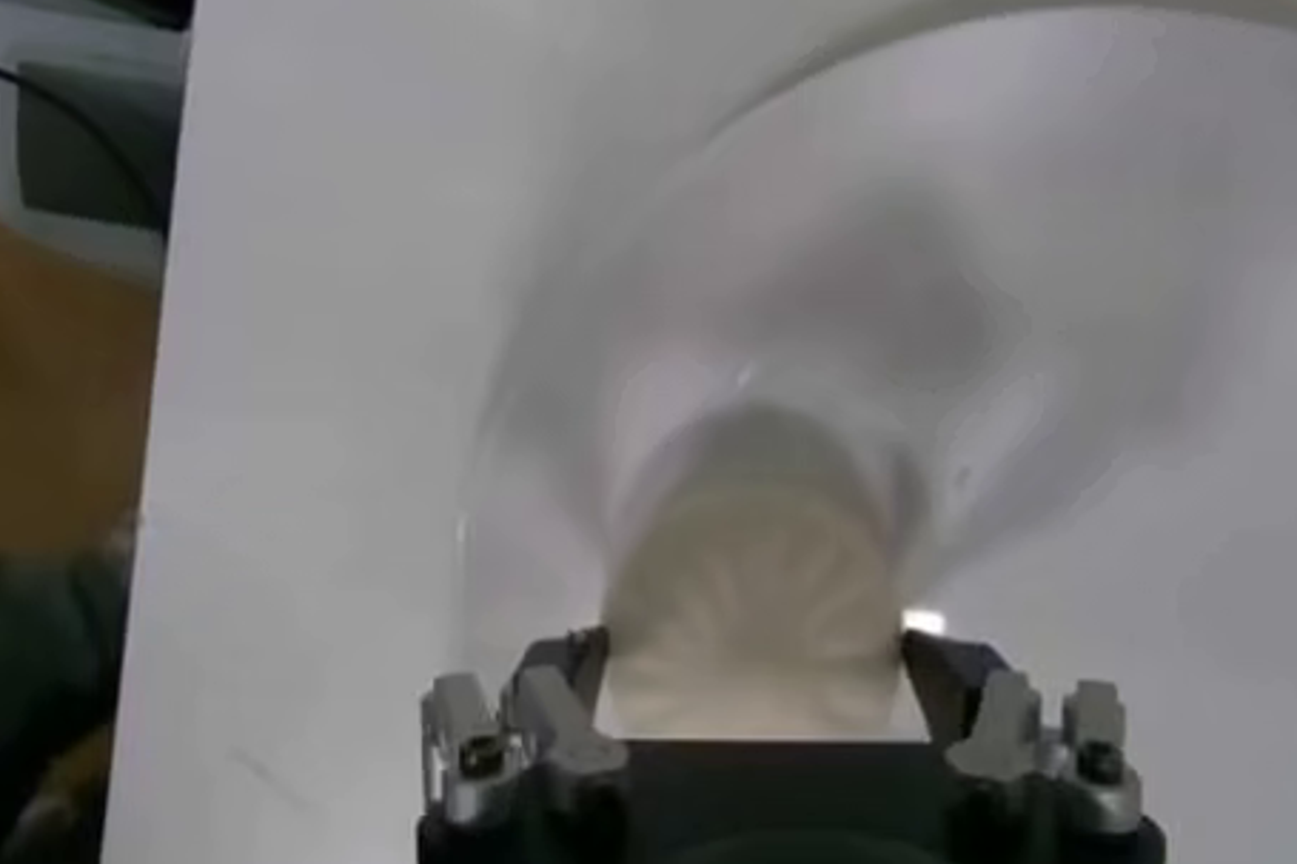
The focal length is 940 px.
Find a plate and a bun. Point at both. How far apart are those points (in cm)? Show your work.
Plate: pixel (1215, 332), depth ≈ 23.7 cm
Bun: pixel (762, 588), depth ≈ 23.5 cm
Gap in the image plane ≈ 13.3 cm
Depth gap = 23.7 − 23.5 = 0.2 cm
Distance = √(gap in the image plane² + depth gap²) = √(13.3² + 0.2²) = 13.3 cm
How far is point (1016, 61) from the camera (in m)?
0.221
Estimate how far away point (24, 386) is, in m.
1.070
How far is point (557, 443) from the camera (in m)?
0.242
